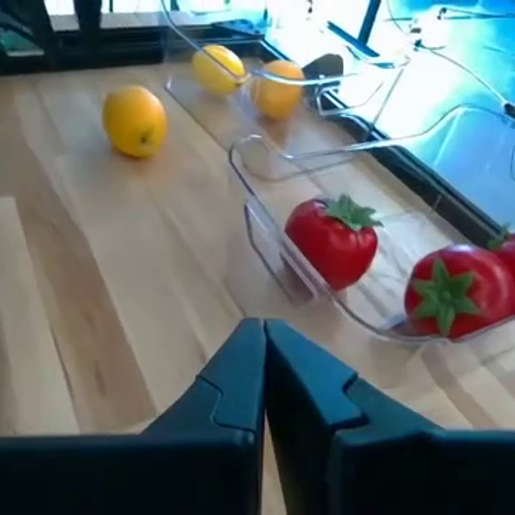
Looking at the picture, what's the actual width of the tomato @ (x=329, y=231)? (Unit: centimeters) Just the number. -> 5.8
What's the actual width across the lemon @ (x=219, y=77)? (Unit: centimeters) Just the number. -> 5.9
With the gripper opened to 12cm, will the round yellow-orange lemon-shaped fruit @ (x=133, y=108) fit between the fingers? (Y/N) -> Y
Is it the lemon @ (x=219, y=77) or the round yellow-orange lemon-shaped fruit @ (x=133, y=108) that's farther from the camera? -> lemon
